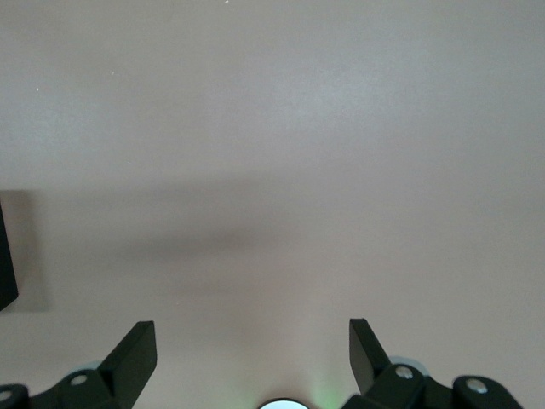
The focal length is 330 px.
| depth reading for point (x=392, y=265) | 24.9 in |
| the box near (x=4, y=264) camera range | 24.1 in |
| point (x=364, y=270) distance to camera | 25.0 in |
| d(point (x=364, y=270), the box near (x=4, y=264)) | 26.7 in |
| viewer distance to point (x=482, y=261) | 24.7 in |
